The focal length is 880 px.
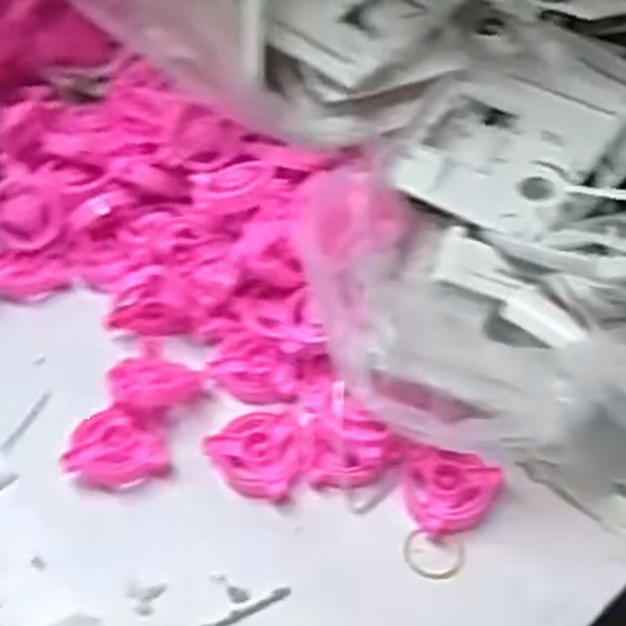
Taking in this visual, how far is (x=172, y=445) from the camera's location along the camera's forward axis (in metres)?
0.51

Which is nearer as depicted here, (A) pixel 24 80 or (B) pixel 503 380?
(B) pixel 503 380

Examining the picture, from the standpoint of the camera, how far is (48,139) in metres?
0.62

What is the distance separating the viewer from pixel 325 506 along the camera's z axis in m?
0.48

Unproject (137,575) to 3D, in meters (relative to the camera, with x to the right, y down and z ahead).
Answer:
(-0.091, 0.137, 0.462)

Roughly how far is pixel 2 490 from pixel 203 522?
0.11 metres

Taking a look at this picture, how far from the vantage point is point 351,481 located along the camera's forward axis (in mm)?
471

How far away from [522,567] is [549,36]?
15.18 inches

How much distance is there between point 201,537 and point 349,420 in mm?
100

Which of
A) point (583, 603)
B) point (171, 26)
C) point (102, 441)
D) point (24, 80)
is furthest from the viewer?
point (24, 80)

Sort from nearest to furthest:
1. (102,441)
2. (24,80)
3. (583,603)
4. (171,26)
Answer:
(583,603) < (102,441) < (171,26) < (24,80)

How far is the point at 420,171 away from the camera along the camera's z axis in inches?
22.83

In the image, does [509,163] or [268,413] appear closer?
[268,413]

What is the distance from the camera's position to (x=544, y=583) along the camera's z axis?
43.8 centimetres

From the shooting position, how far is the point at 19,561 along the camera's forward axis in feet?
1.53

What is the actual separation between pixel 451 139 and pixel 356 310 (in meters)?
0.17

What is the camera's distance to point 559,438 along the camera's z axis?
1.425 ft

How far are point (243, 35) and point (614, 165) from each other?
0.846ft

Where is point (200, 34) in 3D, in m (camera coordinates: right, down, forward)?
(-0.070, -0.175, 0.565)

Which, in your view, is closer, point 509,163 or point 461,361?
point 461,361

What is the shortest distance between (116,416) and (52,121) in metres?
0.24

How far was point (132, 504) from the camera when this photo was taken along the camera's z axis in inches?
19.10

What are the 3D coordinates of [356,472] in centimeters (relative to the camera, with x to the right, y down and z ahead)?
(2.3, 8.6, 47.0)
